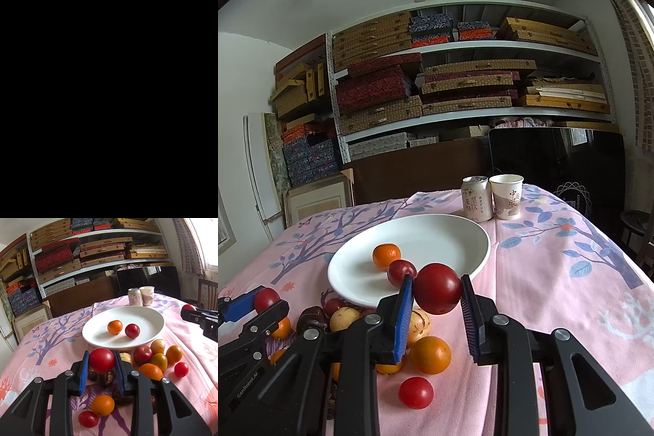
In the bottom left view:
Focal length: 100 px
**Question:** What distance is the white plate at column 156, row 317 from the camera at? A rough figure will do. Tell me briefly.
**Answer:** The depth of the white plate at column 156, row 317 is 31 centimeters.

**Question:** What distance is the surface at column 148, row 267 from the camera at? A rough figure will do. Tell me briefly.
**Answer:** The depth of the surface at column 148, row 267 is 106 centimeters.

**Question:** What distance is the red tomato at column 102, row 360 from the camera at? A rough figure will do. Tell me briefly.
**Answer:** The depth of the red tomato at column 102, row 360 is 10 centimeters.

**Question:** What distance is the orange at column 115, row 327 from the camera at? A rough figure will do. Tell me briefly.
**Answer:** The depth of the orange at column 115, row 327 is 29 centimeters.

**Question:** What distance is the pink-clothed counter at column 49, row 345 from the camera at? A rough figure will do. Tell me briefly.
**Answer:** The depth of the pink-clothed counter at column 49, row 345 is 34 centimeters.

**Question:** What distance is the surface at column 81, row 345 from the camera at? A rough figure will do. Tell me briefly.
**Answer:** The depth of the surface at column 81, row 345 is 30 centimeters.

